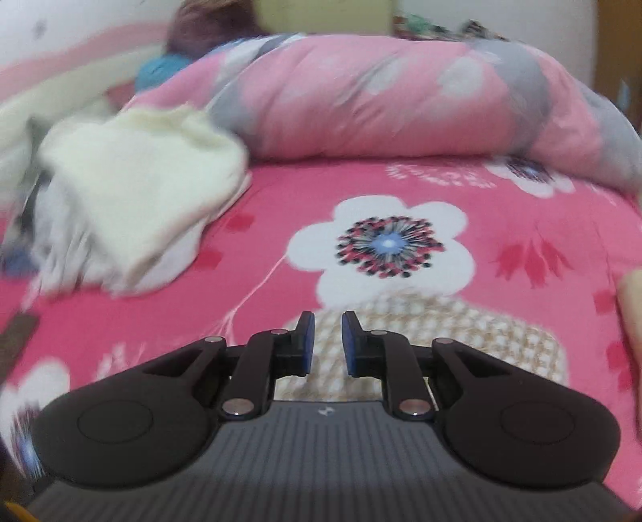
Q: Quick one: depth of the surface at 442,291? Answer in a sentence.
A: The depth is 32.7 cm.
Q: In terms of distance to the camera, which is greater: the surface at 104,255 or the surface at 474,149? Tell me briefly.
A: The surface at 474,149, by depth.
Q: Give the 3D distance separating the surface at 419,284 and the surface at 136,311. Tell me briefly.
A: Somewhere around 35.6 cm.
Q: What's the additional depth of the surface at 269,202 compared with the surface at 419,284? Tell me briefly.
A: About 16.5 cm further away.
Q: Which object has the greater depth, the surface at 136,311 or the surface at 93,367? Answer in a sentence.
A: My answer is the surface at 136,311.
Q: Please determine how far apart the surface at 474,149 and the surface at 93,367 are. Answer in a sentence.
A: I'd say 76.5 cm.
